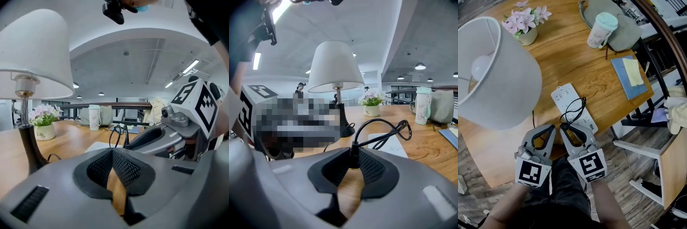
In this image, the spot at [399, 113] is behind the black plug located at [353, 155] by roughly 32.1 centimeters.
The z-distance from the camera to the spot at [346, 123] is 28.7 centimeters.
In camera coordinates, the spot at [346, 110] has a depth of 75.1 centimeters.
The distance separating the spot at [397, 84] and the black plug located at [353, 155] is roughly 608.3 centimeters.
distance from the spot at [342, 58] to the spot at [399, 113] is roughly 53.3 centimeters
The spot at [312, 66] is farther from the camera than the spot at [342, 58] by 2.7 centimeters.
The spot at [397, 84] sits 393.4 centimeters from the camera.
